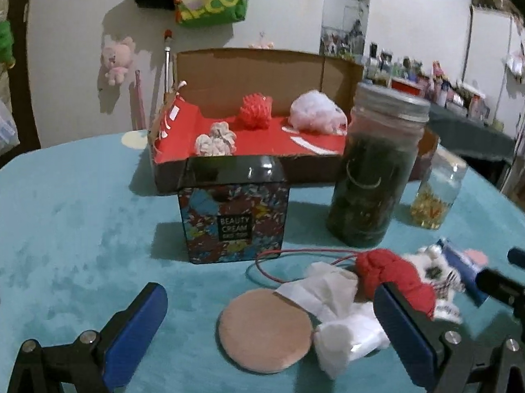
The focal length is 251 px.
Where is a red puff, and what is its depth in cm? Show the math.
Location: (256, 112)
Endpoints: (240, 106), (272, 117)
Size in the image = √((272 - 240)² + (117 - 106)²) = 34 px
Real size ≈ 5.2 cm
Distance = focal length × real size / size in the image = 251 × 5.2 / 34 = 38.4 cm
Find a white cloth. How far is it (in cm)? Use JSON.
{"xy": [335, 297], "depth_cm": 13.7}
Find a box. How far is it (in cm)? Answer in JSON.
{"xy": [269, 71], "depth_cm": 40.1}
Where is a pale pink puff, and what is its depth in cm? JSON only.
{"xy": [318, 114], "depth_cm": 37.7}
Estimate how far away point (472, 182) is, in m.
0.334
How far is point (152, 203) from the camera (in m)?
0.221
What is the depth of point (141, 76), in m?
1.014
